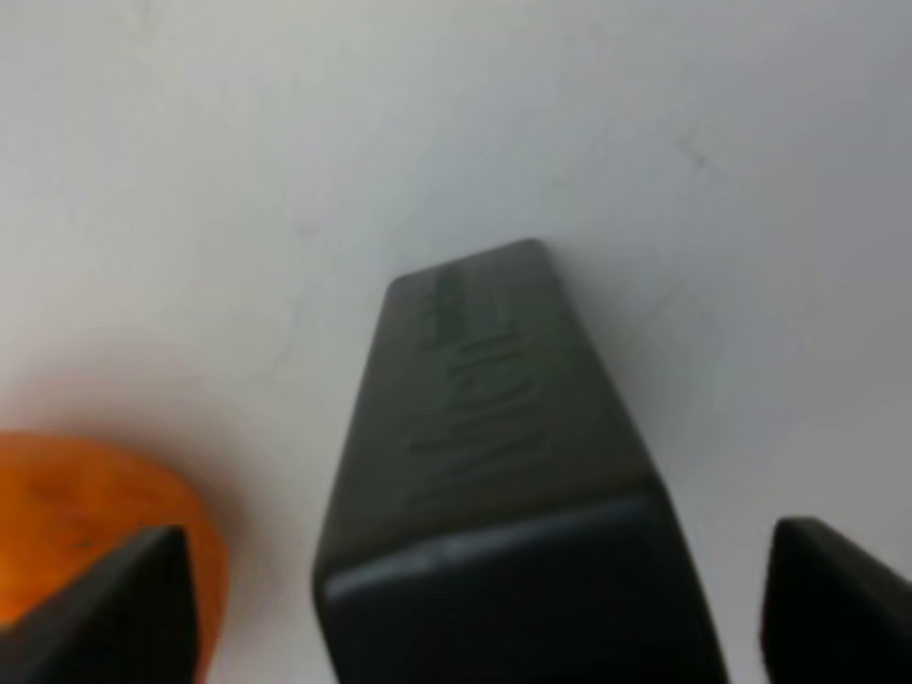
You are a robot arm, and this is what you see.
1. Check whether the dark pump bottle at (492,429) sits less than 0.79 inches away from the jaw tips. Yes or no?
No.
